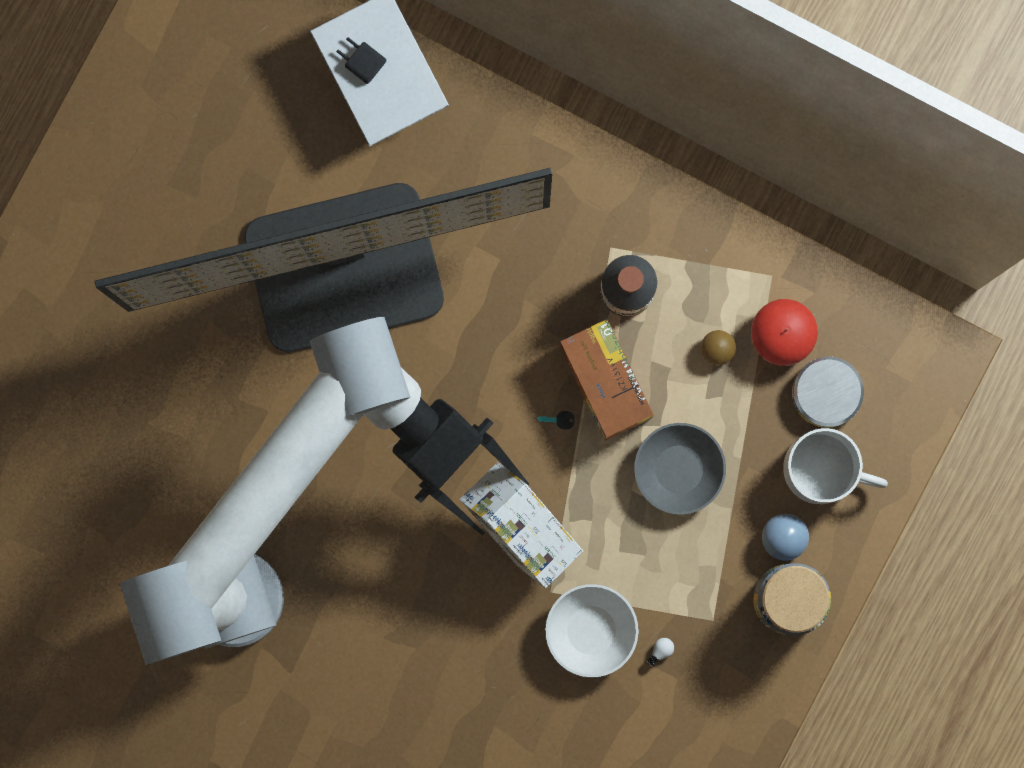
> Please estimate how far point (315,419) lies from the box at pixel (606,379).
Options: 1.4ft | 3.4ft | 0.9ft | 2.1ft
1.4ft
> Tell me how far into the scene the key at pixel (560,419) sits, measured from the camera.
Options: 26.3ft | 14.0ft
14.0ft
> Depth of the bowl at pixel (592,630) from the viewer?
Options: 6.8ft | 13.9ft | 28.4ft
13.9ft
